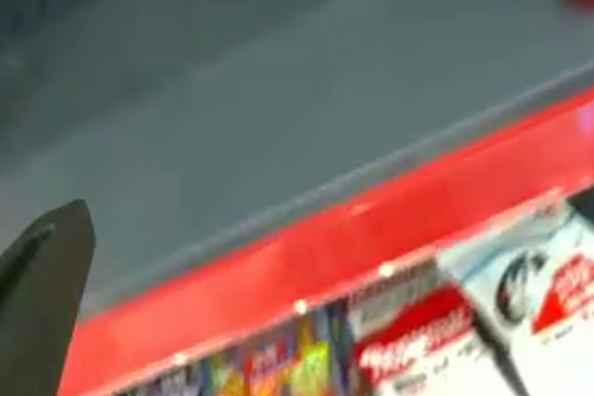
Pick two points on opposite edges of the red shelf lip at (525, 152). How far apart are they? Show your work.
Physical span ~ 3.6 cm
Edge pixels: (513, 124), (547, 198)
Apparent span = sqrt((547 - 513)**2 + (198 - 124)**2) = 81 px
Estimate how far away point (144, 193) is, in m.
0.367
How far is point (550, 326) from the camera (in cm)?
63.5
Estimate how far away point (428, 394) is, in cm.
65.4
